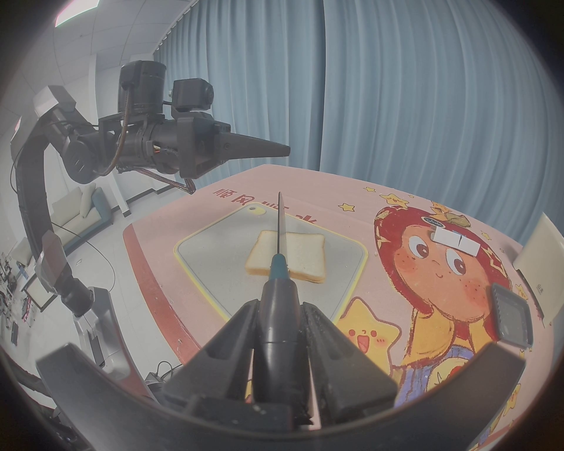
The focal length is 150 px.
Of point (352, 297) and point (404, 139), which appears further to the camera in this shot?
point (404, 139)

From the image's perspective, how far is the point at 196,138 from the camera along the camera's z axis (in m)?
0.10

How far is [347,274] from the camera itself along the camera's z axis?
177 mm

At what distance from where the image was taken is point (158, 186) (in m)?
2.51

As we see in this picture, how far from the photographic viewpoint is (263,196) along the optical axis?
370mm

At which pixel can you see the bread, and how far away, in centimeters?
(302, 256), 19.1 centimeters

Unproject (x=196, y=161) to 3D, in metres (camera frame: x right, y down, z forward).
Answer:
(-0.069, -0.052, 0.107)

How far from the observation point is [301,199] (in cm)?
35.0

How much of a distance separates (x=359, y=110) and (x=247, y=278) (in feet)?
3.28

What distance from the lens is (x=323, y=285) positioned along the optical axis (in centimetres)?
16.7

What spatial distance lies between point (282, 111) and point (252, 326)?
1.25 metres

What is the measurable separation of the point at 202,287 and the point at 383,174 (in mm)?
1034

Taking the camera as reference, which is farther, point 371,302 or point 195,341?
point 371,302

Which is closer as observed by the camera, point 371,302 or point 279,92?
point 371,302

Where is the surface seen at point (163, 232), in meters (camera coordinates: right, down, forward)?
(-0.240, 0.013, 0.261)

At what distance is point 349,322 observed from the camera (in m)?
0.13

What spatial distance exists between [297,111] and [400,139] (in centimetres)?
67.2

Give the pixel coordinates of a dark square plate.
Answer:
(512, 314)

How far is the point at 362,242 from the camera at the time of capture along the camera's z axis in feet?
0.75

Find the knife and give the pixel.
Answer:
(280, 225)
